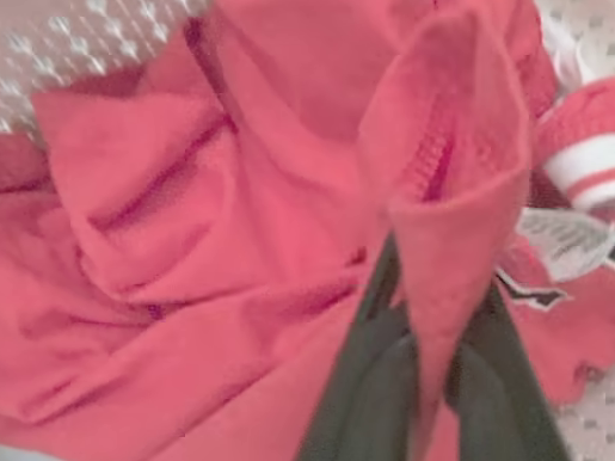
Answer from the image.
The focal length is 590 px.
Work out how far the clothing at (x=165, y=228) is from the camera's viewpoint.
(A) 10.8 centimeters (B) 18.8 centimeters
B
Find the distance between the white-striped cuff at (x=607, y=168) and the camera.
(A) 14.4 centimeters (B) 49.5 centimeters (C) 7.8 centimeters (D) 26.7 centimeters
A
For this image, determine the depth of the point at (x=67, y=377).
(A) 19.0 centimeters (B) 33.6 centimeters
A
I'd like the distance from the camera to the point at (x=79, y=211).
(A) 18.6 centimeters (B) 9.4 centimeters (C) 36.8 centimeters
A
Find the difference in distance from the camera, the point at (x=110, y=96) versus the point at (x=294, y=163).
(A) 3.8 centimeters (B) 2.6 centimeters (C) 1.8 centimeters
A
Which of the two, the point at (x=2, y=172) or the point at (x=319, y=122), is further from the camera?
(A) the point at (x=319, y=122) (B) the point at (x=2, y=172)
B
Is distance camera to the point at (x=217, y=149) smaller than 12 centimeters?
(A) No (B) Yes
A
